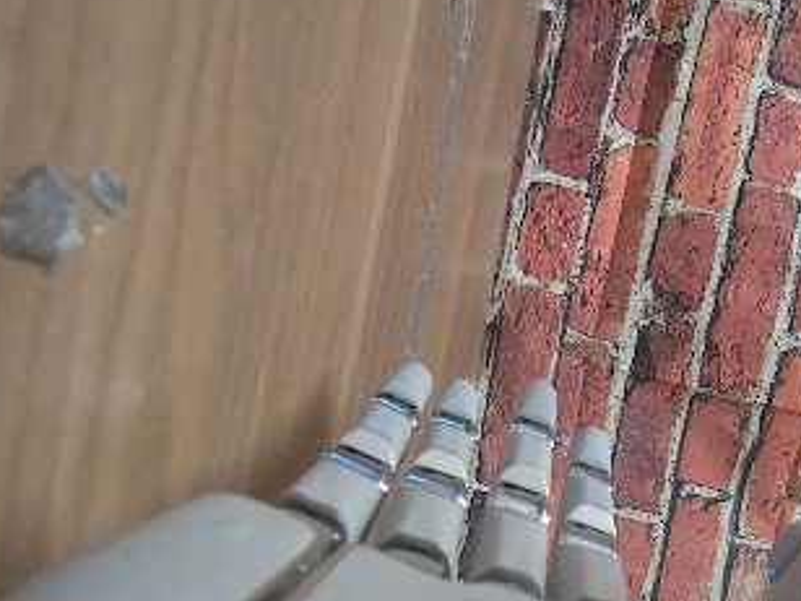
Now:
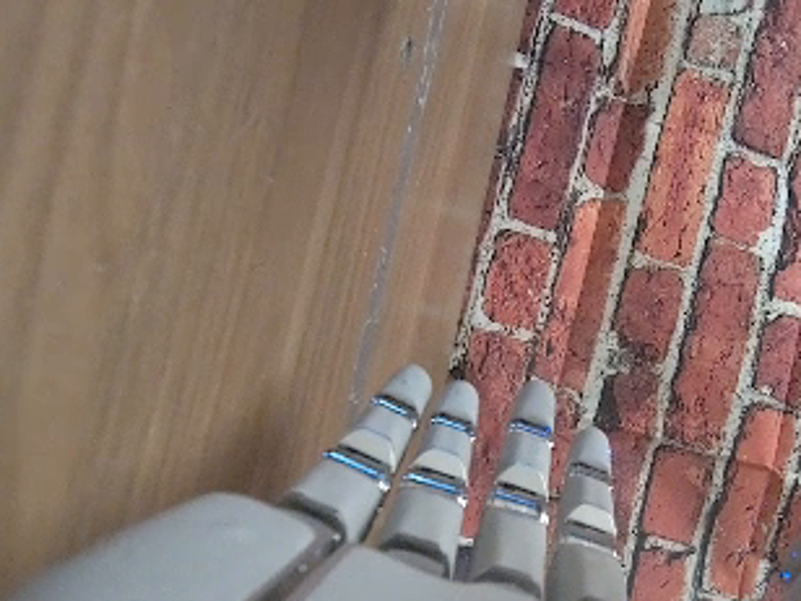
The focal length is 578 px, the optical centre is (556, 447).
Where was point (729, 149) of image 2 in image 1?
[765, 86]
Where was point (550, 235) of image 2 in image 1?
[582, 185]
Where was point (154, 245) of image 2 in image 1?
[259, 209]
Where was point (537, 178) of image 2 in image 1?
[568, 126]
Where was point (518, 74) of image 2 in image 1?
[546, 17]
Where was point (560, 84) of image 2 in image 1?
[589, 26]
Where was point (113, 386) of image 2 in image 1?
[232, 339]
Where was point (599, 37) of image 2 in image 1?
out of view
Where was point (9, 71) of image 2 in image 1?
[157, 55]
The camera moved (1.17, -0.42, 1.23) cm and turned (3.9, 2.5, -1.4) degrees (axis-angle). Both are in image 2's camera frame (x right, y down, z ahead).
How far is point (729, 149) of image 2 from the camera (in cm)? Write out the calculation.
In image 1: (765, 86)
Lens distortion: small, but non-square pixels can throw off triangulation
Depth by eye: about 57.7 cm
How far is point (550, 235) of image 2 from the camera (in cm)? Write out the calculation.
In image 1: (582, 185)
Lens distortion: small, but non-square pixels can throw off triangulation
Depth by eye: about 56.7 cm
